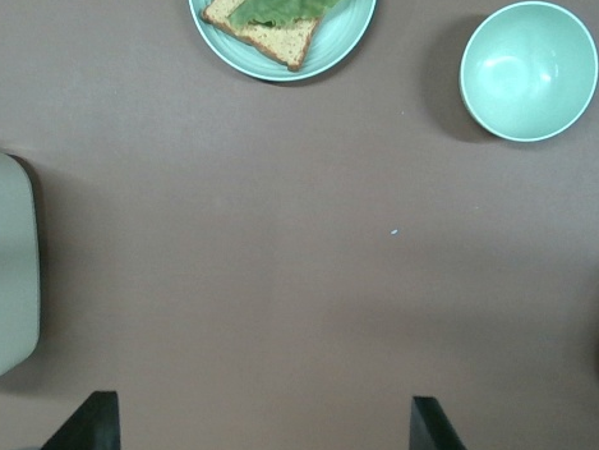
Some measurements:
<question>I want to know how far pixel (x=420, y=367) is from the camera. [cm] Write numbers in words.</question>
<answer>Fifty-eight centimetres</answer>
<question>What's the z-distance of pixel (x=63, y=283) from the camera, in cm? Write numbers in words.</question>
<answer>Fifty-eight centimetres</answer>
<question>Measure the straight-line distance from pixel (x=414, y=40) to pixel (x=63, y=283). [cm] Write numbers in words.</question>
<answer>Forty-nine centimetres</answer>
